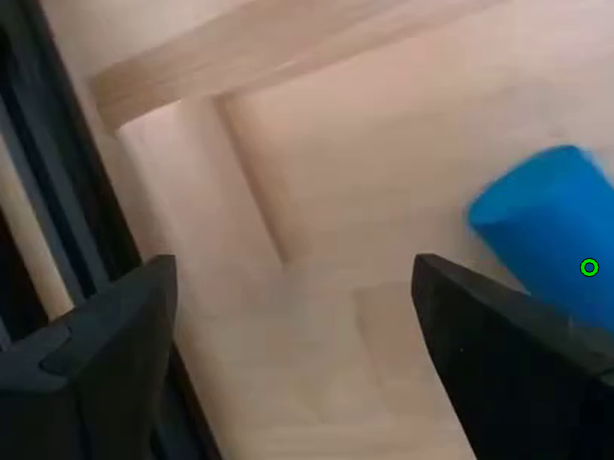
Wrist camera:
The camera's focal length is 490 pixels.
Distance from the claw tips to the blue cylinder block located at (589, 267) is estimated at 0.072 m.
